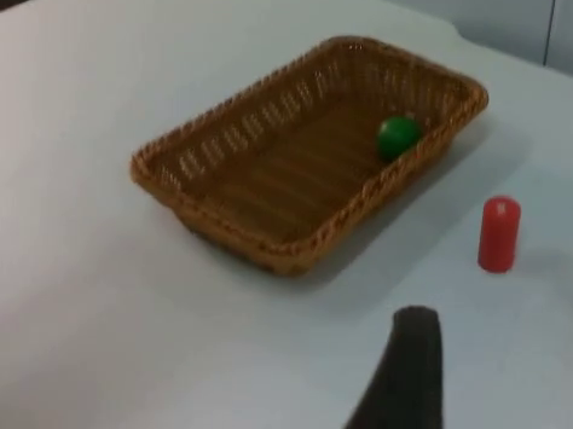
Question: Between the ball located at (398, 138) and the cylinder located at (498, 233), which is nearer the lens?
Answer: the cylinder

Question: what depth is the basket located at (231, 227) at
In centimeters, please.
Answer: around 54.5 cm

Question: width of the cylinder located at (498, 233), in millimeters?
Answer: around 28 mm

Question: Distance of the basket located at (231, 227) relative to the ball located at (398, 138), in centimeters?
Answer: around 18.5 cm

